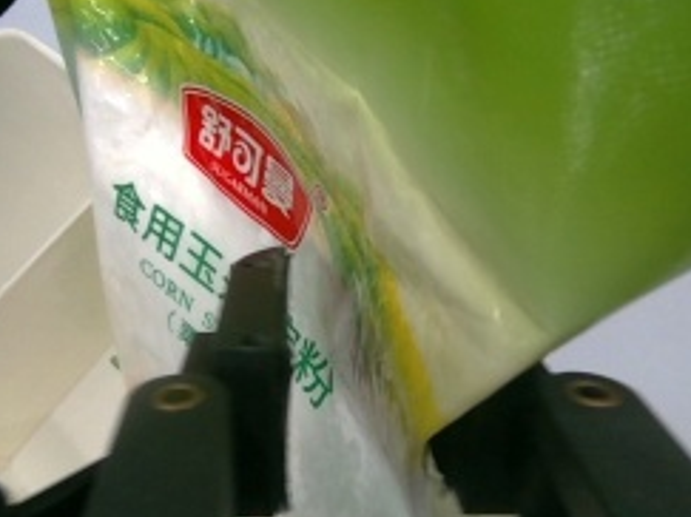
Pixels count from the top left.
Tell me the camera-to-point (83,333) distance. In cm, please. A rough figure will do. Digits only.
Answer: 23
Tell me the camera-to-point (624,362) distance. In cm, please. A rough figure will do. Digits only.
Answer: 21
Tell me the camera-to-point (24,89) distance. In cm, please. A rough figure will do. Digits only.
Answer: 23
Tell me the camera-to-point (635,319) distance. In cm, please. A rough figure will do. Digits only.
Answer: 21
